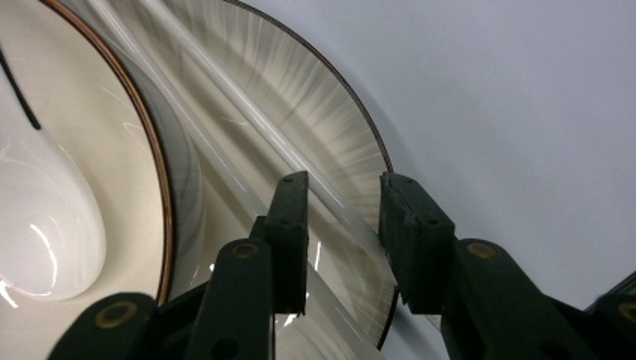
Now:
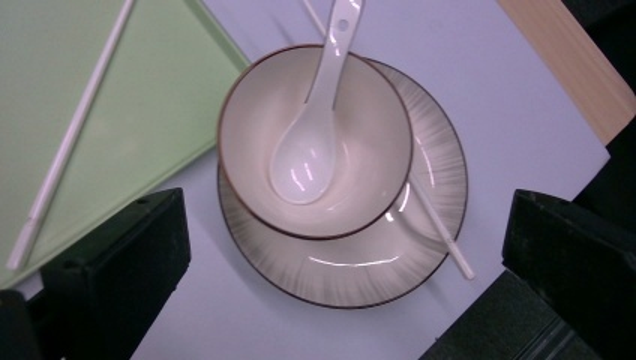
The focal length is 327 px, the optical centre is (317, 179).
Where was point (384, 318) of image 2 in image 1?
out of view
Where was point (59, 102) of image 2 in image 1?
out of view
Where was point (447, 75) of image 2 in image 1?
[409, 16]
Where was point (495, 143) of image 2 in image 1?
[496, 156]
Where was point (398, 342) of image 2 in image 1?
out of view
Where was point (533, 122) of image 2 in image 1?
[585, 111]
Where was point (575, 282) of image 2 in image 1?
on the gripper
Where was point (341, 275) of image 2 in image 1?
out of view
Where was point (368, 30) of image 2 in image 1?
out of view
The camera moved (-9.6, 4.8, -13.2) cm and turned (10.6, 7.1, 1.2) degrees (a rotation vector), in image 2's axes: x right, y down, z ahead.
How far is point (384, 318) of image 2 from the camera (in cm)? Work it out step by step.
Same point in image 1: out of view, so can't triangulate
Estimated depth ≈ 24.8 cm
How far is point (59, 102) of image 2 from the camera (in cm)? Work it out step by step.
Same point in image 1: out of view, so can't triangulate
Estimated depth ≈ 23.1 cm
